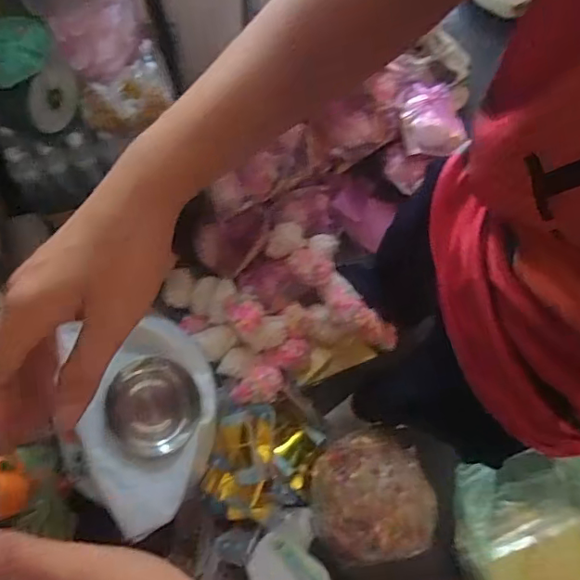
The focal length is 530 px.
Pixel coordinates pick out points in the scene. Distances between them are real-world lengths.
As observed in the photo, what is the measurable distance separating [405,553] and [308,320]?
55.9 cm

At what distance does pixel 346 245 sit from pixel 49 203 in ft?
2.56

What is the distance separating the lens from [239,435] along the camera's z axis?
1.21m

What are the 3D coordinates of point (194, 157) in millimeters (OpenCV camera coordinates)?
(-54, -73, 288)

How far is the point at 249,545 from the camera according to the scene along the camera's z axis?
1.17 metres

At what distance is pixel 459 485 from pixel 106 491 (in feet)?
2.64

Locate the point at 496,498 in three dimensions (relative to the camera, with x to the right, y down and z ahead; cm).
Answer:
(46.7, 48.0, 128.4)

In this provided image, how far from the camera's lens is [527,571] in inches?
47.66

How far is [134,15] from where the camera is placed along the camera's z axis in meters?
1.16

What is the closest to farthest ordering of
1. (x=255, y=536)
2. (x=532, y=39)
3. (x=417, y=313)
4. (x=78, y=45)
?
1. (x=532, y=39)
2. (x=78, y=45)
3. (x=255, y=536)
4. (x=417, y=313)

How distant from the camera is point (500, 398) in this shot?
0.56 m

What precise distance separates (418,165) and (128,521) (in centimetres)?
115.5

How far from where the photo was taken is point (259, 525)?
1.23m

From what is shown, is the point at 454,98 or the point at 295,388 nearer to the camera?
the point at 295,388

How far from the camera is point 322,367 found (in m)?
1.38

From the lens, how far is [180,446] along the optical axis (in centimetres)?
110.1

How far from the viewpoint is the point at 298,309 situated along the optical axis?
138.1 centimetres

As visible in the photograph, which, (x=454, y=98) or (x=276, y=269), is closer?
(x=276, y=269)

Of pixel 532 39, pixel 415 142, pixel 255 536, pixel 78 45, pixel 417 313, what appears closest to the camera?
pixel 532 39

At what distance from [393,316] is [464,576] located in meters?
0.59

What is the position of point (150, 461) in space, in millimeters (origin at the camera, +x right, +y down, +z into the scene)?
(-288, 352, 1067)

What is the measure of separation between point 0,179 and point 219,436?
2.920 feet

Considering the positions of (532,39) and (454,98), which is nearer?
(532,39)
